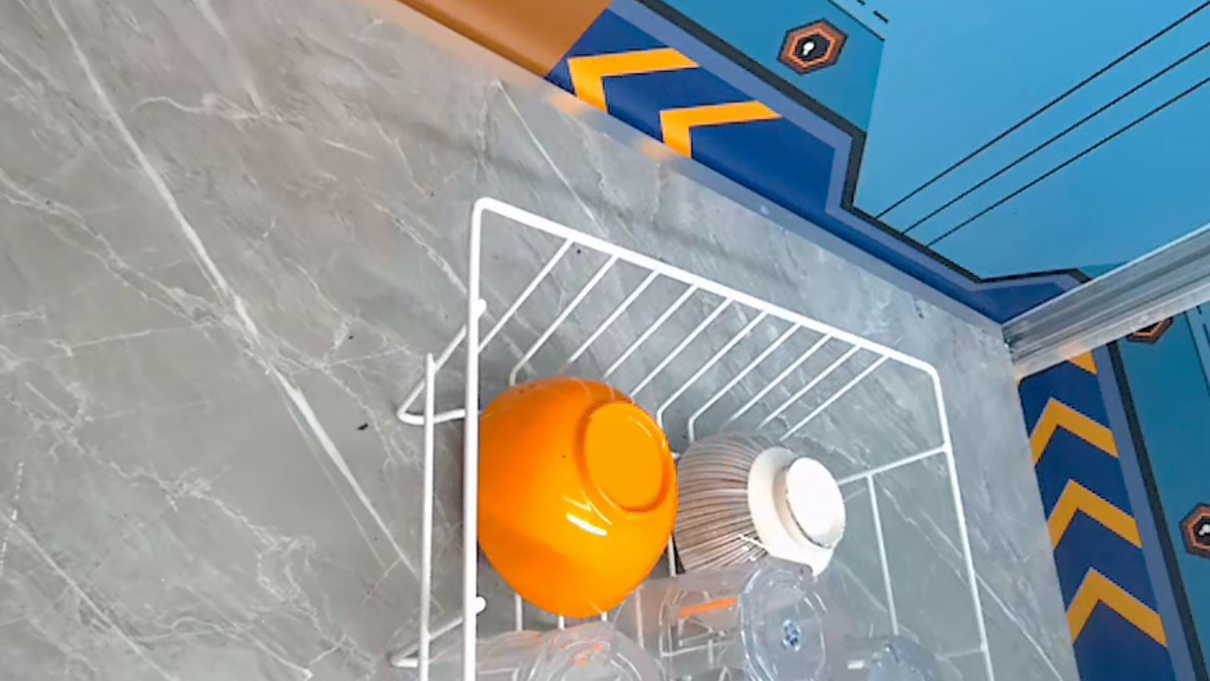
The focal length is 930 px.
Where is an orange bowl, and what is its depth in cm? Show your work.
Position in the image: (580, 468)
Edges: (479, 497), (677, 501)
Size in the image = sqrt((677 - 479)^2 + (501 - 497)^2) = 198 px
Actual size ≈ 9.4 cm
Depth = focal length * actual size / size in the image = 930 * 9.4 / 198 = 44.2 cm
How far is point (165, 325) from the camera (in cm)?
41.1
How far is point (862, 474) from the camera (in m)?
0.701
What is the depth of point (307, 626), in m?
0.406
